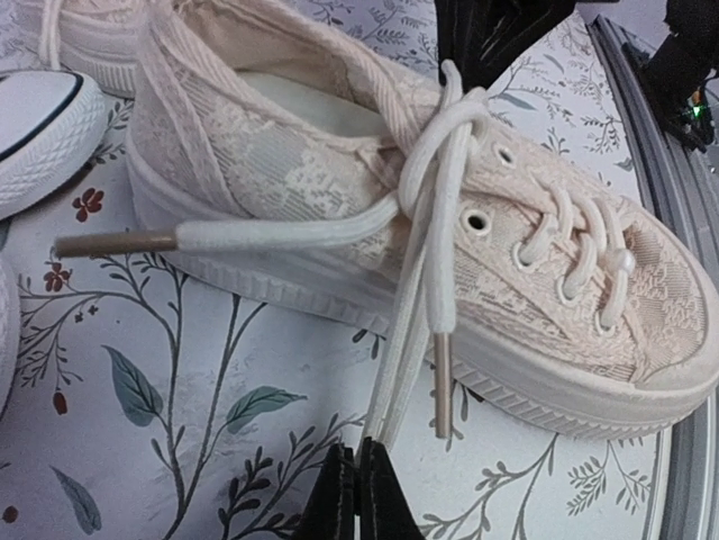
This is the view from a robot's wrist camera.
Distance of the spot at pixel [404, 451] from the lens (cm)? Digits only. 11.4
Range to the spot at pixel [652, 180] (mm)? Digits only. 244
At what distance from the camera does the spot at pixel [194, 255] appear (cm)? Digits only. 11.6
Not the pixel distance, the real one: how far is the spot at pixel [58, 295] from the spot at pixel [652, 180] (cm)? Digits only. 38.7
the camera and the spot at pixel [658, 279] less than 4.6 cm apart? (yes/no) no
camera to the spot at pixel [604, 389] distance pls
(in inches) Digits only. 3.6
